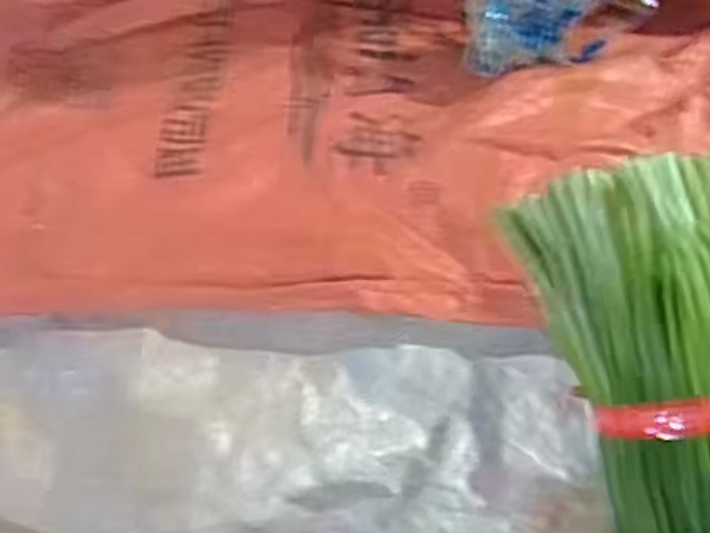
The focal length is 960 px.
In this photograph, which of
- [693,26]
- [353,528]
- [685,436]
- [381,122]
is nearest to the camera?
[685,436]

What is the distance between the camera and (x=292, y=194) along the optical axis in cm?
73.0

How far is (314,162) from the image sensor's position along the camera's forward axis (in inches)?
29.30

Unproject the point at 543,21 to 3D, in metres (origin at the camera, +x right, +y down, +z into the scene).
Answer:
(0.156, -0.202, 0.776)

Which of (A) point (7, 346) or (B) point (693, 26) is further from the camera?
(B) point (693, 26)

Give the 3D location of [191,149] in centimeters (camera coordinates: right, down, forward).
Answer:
(-13.1, -9.4, 76.5)

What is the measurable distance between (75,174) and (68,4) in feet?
0.72

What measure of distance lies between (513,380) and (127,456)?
0.28m

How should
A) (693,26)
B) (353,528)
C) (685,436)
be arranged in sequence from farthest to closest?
(693,26)
(353,528)
(685,436)

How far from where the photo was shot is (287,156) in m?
0.75

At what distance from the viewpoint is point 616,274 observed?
0.38 metres

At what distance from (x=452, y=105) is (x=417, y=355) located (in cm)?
20.6

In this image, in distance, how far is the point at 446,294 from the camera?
0.72 metres

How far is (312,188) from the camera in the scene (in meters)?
0.73

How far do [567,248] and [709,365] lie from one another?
0.07 metres

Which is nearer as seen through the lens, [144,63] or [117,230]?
[117,230]

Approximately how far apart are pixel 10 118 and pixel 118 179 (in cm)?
12.0

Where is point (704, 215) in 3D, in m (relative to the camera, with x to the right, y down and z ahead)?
(0.140, -0.021, 0.383)

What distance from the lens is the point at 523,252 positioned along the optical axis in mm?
406

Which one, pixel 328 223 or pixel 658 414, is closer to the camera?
pixel 658 414

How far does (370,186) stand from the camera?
725mm

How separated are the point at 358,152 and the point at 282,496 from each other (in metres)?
0.26

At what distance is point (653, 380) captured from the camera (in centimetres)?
37.0
